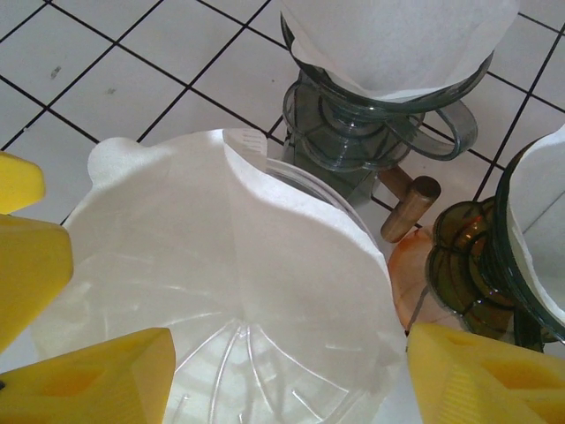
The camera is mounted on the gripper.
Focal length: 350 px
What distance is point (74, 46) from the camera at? 369 millimetres
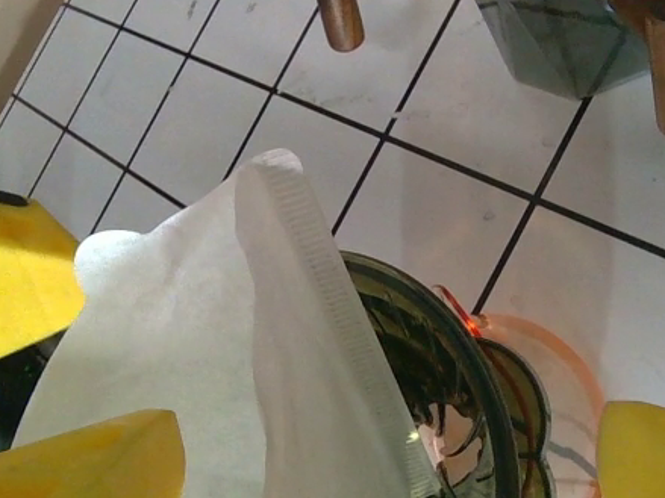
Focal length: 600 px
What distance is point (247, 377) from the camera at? 130 millimetres
